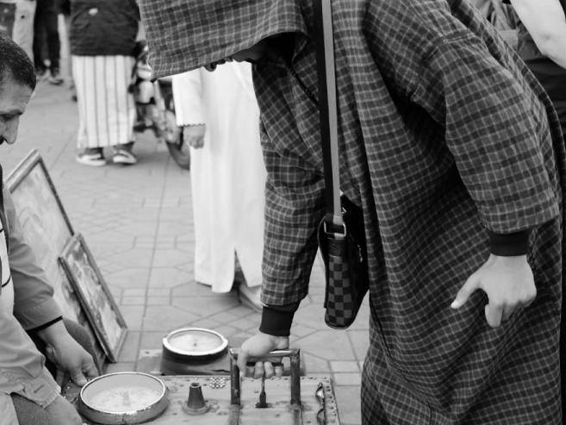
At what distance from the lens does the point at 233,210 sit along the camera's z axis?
175 inches

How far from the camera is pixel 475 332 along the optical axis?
2123 mm

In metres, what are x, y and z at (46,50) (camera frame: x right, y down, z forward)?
(-3.19, -2.19, 11.60)

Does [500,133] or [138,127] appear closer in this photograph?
[500,133]

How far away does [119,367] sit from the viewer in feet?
12.3

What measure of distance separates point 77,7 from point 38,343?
4958 mm

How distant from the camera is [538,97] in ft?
7.14

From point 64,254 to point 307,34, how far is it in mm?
2130

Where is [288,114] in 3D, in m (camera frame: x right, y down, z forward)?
(0.01, -0.24, 2.20)

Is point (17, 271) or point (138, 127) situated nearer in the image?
point (17, 271)

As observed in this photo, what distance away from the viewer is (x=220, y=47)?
1.90 m

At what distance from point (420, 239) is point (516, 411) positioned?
50 cm

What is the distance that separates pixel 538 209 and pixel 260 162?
266cm

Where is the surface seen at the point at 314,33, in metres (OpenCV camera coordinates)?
(0.07, -0.39, 1.92)

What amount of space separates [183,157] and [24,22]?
422 cm

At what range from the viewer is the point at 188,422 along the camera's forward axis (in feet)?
7.99

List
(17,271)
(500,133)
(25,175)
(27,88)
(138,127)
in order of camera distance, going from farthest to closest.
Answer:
(138,127), (25,175), (17,271), (27,88), (500,133)

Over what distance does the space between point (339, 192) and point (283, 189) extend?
0.24 m

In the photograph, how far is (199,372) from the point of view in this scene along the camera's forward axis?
2.88 meters

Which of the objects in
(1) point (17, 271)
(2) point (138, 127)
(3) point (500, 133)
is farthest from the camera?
(2) point (138, 127)

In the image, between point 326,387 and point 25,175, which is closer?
point 326,387

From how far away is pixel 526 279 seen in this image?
77.3 inches

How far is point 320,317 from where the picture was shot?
14.7ft
